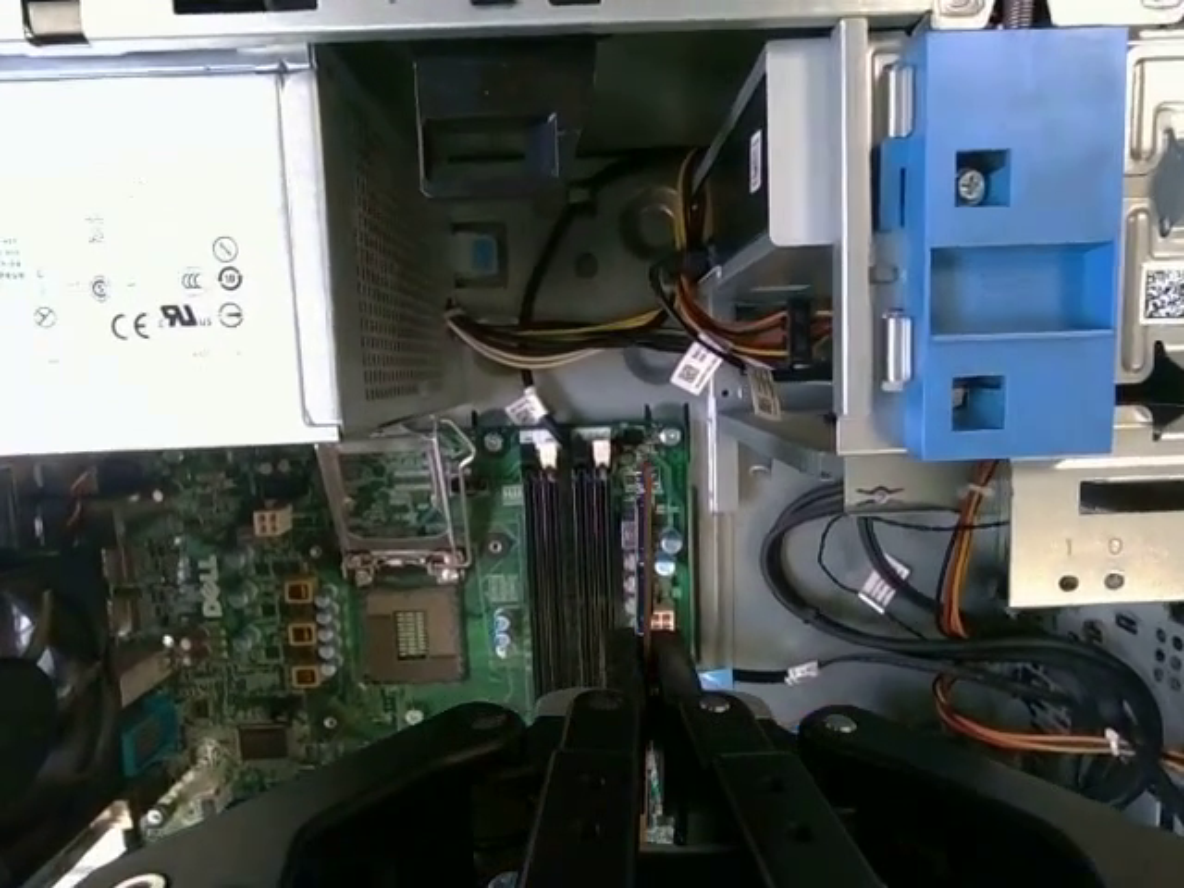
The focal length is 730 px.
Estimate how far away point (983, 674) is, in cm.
29.4
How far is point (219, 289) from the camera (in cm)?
15.2
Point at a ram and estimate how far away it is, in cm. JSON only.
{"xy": [644, 554], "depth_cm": 29.7}
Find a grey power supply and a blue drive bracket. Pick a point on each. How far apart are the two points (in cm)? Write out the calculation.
Grey power supply: pixel (150, 243), depth ≈ 15.1 cm
Blue drive bracket: pixel (999, 243), depth ≈ 14.1 cm
Offset across the image ≈ 17.2 cm
Depth offset = 15.1 - 14.1 = 1.0 cm
Straight-line distance = sqrt(offset across the image^2 + depth offset^2) = sqrt(17.2^2 + 1.0^2) = 17.2 cm
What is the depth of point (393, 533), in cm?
30.2
